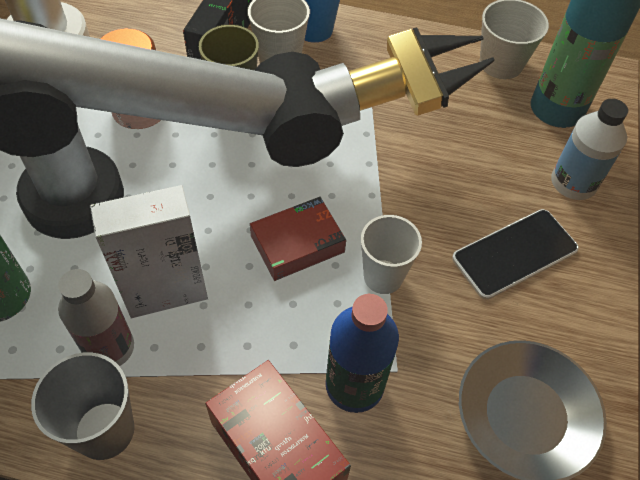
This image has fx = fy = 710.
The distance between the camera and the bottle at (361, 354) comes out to 0.63 metres.
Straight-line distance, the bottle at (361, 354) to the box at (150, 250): 0.23 metres.
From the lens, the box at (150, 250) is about 0.69 metres away.
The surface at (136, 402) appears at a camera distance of 0.74 metres.
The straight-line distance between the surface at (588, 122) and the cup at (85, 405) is 0.63 metres.
